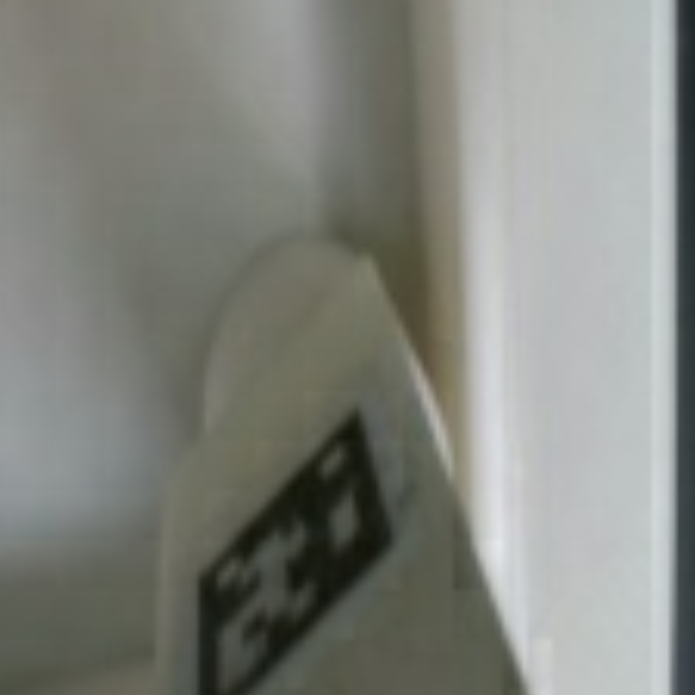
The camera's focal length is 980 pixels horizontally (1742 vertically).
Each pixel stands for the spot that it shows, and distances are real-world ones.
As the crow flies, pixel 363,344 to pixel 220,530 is 23 mm.
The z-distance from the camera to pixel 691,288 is 162 mm.
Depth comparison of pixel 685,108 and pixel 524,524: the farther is pixel 685,108.
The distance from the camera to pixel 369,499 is 97 mm.
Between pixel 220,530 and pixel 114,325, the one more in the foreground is pixel 220,530.
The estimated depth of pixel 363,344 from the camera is 122 mm.
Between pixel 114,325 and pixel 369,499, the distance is 63 mm.
